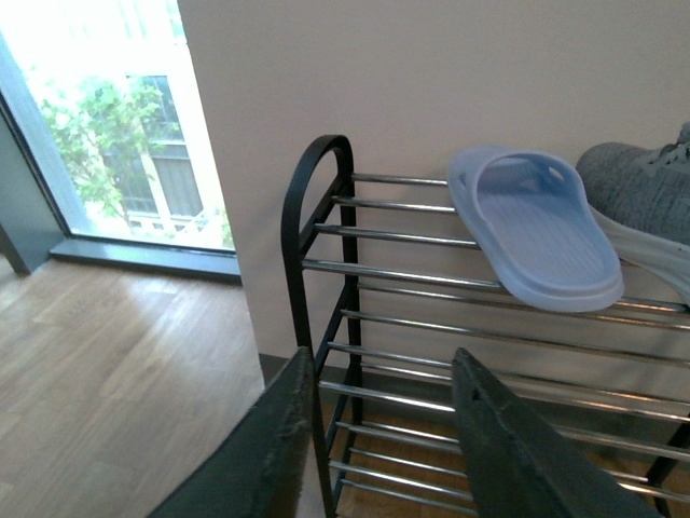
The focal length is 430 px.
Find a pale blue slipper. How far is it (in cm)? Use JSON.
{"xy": [519, 199], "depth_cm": 38.6}
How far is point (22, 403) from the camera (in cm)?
107.0
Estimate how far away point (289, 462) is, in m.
0.07
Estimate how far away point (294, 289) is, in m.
0.38
